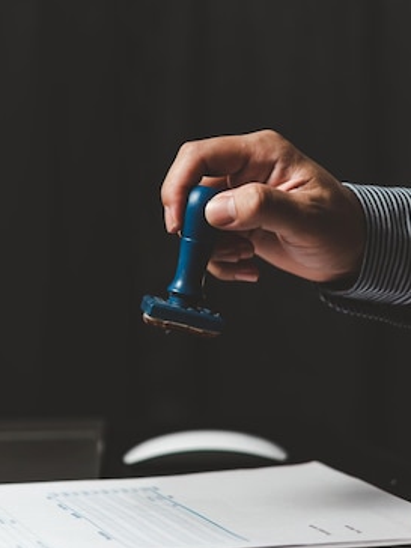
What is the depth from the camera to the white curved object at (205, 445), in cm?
99.6
